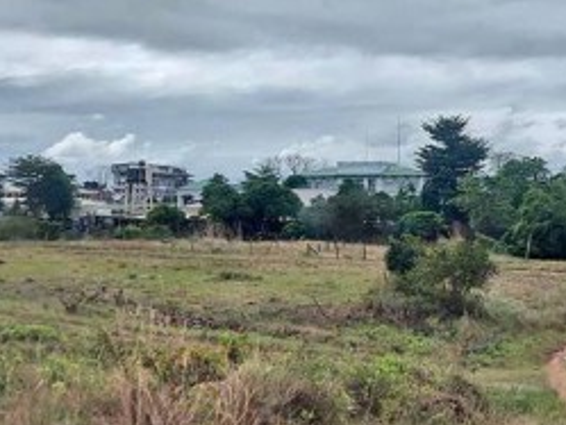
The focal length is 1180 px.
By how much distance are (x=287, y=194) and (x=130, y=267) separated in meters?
29.2

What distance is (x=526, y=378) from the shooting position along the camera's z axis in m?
27.6

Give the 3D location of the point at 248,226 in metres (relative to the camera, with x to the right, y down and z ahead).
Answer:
(-2.23, 0.90, 78.91)

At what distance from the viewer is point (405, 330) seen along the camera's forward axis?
3572 cm

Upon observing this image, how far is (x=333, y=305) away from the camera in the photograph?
3889 centimetres

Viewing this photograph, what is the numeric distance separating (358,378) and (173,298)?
26824 millimetres

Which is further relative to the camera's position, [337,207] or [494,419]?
[337,207]

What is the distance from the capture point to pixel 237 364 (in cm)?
1132

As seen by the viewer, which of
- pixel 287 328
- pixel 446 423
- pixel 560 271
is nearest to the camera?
pixel 446 423

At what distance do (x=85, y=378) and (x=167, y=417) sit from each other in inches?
51.9

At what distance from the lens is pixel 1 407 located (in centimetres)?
914

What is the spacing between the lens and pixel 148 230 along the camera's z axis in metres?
73.3

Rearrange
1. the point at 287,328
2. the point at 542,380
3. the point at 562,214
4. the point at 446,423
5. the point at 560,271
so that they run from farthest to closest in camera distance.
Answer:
the point at 562,214 → the point at 560,271 → the point at 287,328 → the point at 542,380 → the point at 446,423

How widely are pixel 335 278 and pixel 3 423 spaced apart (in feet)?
128

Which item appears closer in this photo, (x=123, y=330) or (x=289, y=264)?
(x=123, y=330)

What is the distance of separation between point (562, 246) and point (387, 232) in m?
16.1

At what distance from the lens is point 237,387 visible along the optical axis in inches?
387

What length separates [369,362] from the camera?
48.8ft

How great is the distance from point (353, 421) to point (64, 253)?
49205mm

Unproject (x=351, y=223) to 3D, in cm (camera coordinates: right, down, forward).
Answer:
(441, 73, 7572)

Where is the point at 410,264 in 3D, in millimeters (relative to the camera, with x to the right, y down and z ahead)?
(4658, 1910, 42919)

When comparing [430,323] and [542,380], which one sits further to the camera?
[430,323]

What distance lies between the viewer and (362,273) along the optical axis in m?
49.9
